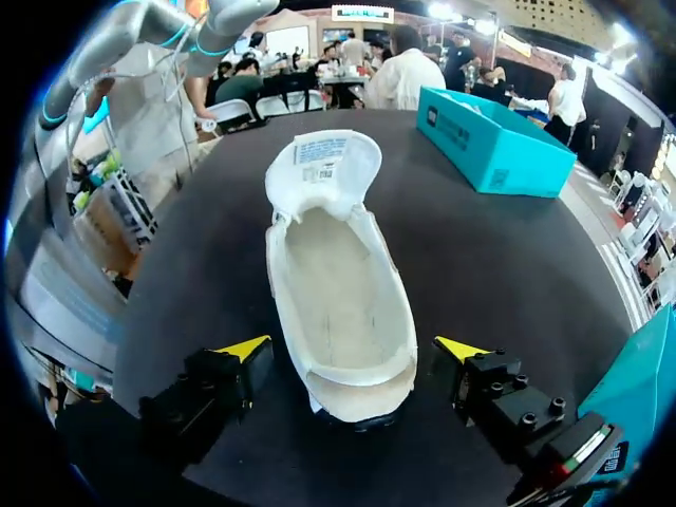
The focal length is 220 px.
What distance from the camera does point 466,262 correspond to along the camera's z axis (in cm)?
26.5

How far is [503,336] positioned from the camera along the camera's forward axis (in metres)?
0.20

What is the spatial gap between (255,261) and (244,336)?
0.10 metres

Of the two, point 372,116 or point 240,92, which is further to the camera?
point 240,92

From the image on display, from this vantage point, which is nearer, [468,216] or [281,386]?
[281,386]

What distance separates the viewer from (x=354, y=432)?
6.08 inches

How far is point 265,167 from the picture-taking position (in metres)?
0.43

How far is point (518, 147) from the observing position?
0.903ft

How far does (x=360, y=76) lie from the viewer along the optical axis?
71.07 inches

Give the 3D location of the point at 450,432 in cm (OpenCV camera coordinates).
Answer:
(9.2, 16.3, 14.7)

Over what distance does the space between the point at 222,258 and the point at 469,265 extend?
336 millimetres

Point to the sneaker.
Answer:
[339, 286]

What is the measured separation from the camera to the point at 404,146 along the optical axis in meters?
0.48

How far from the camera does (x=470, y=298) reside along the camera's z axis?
0.23 meters

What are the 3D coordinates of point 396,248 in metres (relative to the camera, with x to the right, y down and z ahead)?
(0.056, -0.014, 0.280)

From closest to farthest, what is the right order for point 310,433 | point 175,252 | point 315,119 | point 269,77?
point 310,433 → point 175,252 → point 315,119 → point 269,77

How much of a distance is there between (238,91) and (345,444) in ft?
6.34

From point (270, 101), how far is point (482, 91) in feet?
8.69
